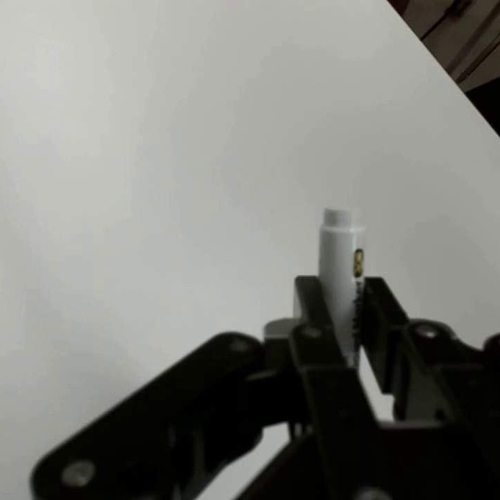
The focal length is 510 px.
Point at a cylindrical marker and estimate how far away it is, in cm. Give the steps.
Pixel: (342, 231)
Edges: (322, 287), (363, 288)
Apparent size = sqrt((363 - 322)^2 + (288 - 287)^2) = 41 px
Real size: about 1.3 cm
Distance = focal length * real size / apparent size = 510 * 1.3 / 41 = 16.2 cm
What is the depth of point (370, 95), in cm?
45.8
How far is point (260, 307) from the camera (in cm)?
35.4
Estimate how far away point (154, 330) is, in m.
0.33
